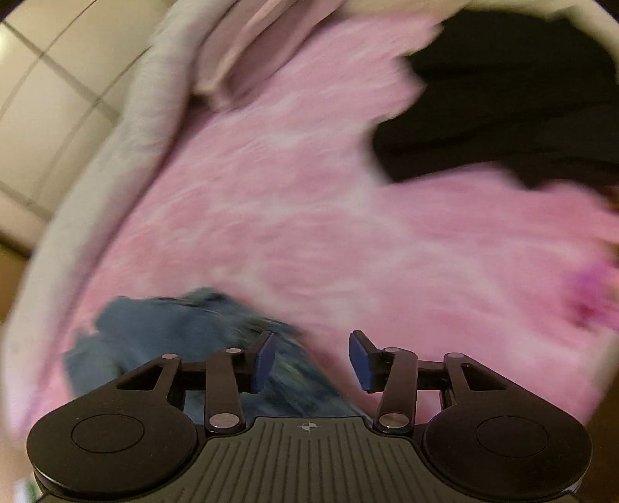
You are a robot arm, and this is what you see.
**How far apart are the point at column 479, row 220 and the point at column 259, row 188 in real space, point to point? (in inches) Round it. Tell me briefly.**
Straight line: 12 inches.

**In terms of depth, which comes first from the camera: the point at column 259, row 188 or the point at column 147, row 97? Answer in a sentence.**
Pretty sure it's the point at column 259, row 188.

**Where along the depth axis is the point at column 479, row 220, counting from the camera? (in inches) Round it. Tell me briefly.**
About 9 inches from the camera.

